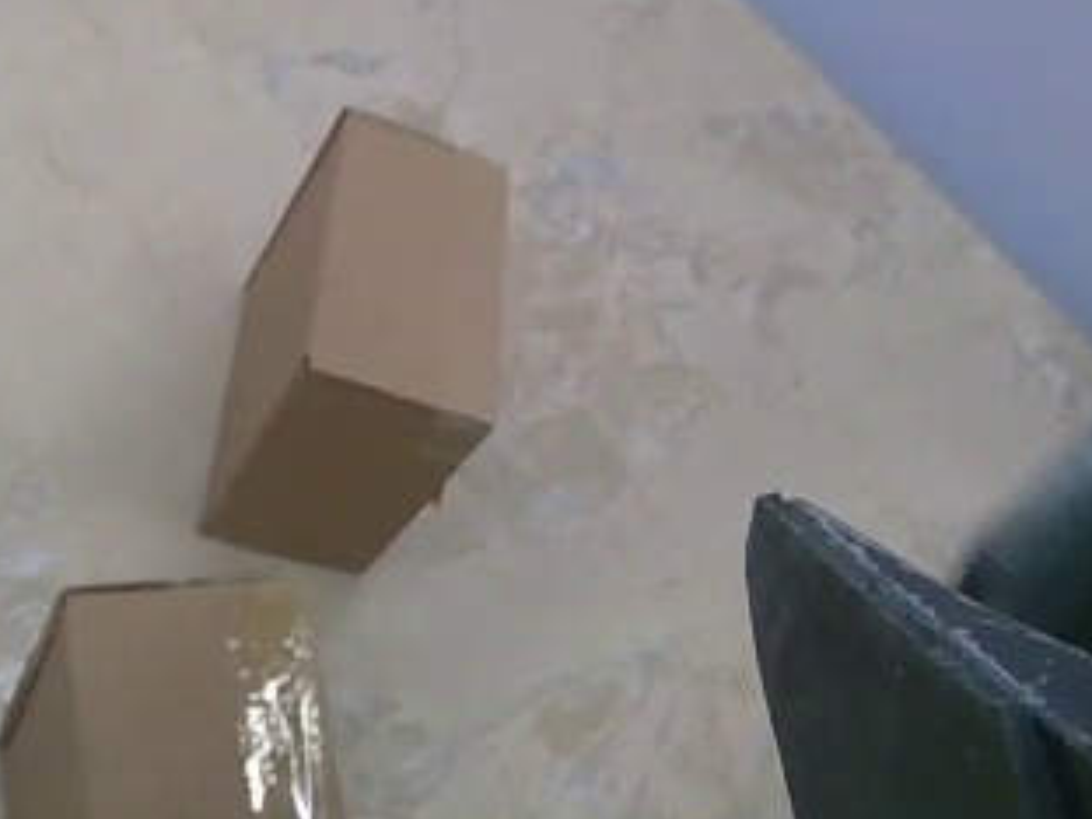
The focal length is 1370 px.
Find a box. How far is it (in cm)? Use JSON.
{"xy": [369, 365], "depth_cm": 39.5}
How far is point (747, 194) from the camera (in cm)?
69.1
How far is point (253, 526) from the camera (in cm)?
44.9
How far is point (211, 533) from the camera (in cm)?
45.5
